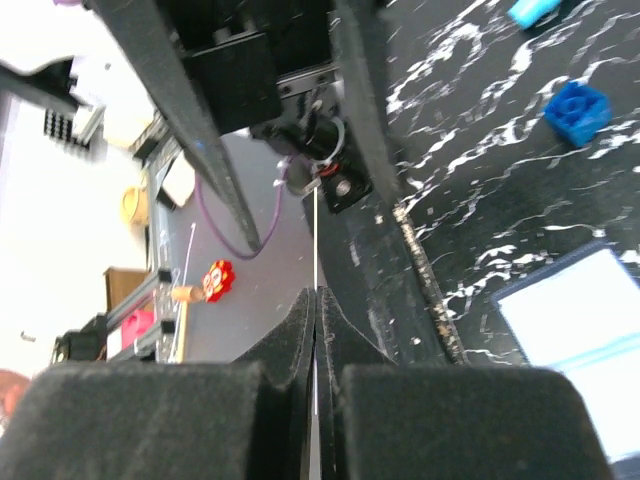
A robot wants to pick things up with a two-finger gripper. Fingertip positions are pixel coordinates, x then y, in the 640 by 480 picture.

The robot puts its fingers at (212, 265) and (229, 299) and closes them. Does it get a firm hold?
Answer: Yes

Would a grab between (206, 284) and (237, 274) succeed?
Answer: Yes

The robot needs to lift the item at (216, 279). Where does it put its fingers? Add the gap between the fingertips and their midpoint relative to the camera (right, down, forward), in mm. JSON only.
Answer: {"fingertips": [[213, 306], [223, 256]], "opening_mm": 87, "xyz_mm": [-176, 65, 674]}

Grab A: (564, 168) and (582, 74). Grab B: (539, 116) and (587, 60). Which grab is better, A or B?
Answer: A

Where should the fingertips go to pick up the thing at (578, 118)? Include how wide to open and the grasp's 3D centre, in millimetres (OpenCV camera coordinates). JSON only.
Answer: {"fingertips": [[554, 147], [606, 92]], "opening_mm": 56, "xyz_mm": [222, -106, 332]}

